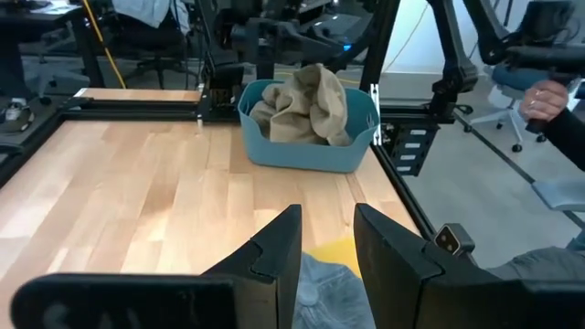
Input: Would the tan hat at pixel [307, 103] go between two walls 0.3 metres apart? Answer yes or no.
Output: Yes.
Input: Which lies at a shorter distance from the camera: the grey hat at pixel [320, 291] or the blue bin?
Output: grey hat
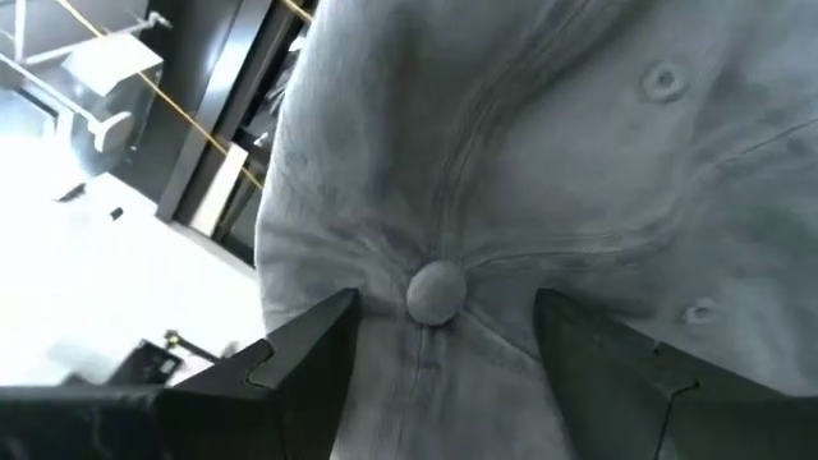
Input: Would the top button go between two walls 0.03 metres apart? Answer yes or no.
Output: Yes.
